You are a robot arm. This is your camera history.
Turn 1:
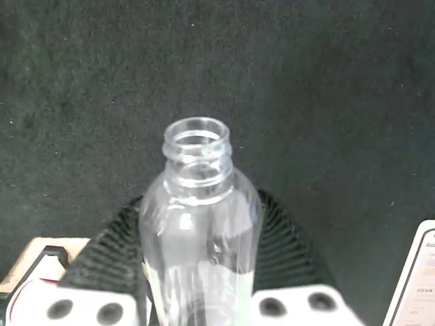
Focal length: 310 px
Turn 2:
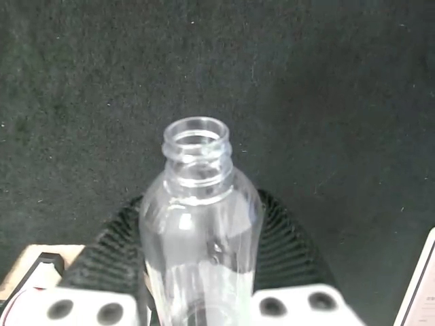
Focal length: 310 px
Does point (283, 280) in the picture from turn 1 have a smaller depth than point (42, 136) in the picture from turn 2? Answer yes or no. yes
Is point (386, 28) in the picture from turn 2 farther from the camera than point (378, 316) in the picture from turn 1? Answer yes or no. no
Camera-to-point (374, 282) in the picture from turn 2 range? approximately 25.3 centimetres
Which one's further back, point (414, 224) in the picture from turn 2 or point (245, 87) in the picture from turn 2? point (414, 224) in the picture from turn 2
